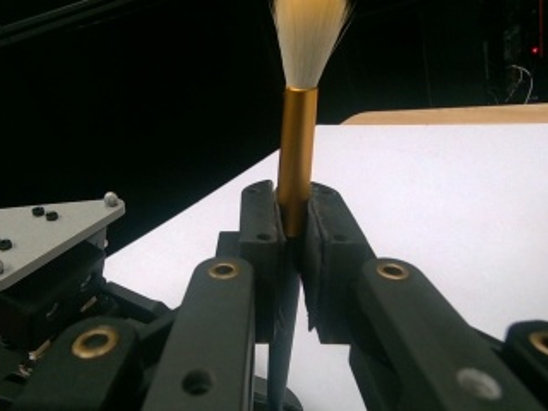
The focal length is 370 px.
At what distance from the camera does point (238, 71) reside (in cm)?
125.9

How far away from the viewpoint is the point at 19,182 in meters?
0.86

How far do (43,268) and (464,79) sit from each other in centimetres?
153.6

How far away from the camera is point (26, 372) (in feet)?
0.48

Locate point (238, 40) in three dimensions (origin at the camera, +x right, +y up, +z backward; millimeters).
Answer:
(-118, 553, -1237)

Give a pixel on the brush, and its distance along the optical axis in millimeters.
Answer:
[295,146], 94 millimeters

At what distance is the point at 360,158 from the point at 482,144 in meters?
0.13

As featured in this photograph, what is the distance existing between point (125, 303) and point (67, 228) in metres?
0.06

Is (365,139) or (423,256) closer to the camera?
(423,256)

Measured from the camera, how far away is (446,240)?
0.910 ft

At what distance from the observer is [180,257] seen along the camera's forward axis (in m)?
0.39

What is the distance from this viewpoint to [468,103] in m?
1.42

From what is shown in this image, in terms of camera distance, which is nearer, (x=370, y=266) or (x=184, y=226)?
(x=370, y=266)

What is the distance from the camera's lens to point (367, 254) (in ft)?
0.26

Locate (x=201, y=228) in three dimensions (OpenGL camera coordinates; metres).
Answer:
(-0.086, -0.027, -0.437)

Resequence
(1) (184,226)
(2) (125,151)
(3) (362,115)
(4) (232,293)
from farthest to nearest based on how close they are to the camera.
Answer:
1. (2) (125,151)
2. (3) (362,115)
3. (1) (184,226)
4. (4) (232,293)

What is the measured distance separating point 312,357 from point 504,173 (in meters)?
0.23

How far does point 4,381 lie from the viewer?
14.2 cm
